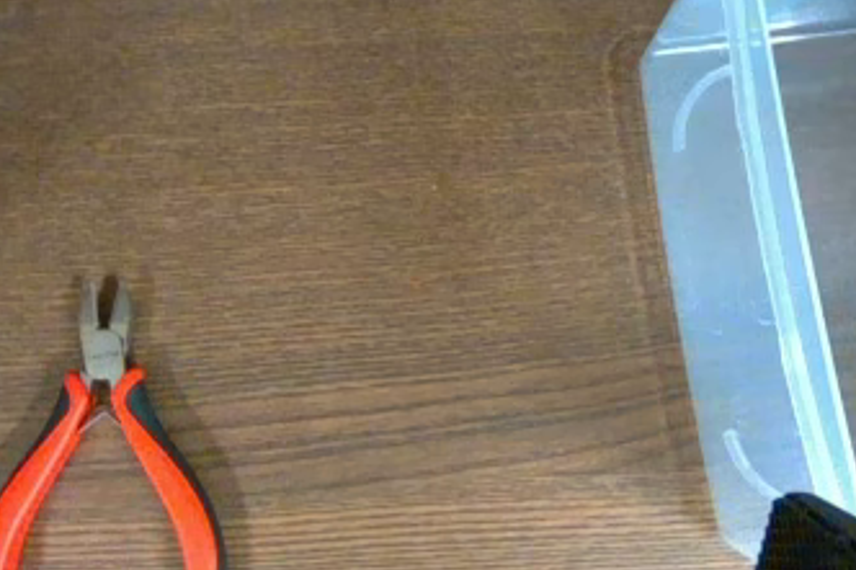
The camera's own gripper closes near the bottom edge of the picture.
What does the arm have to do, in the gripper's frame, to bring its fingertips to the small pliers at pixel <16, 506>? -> 105 millimetres left, 106 millimetres down, 117 millimetres forward
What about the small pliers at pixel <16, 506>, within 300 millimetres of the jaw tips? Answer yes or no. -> yes
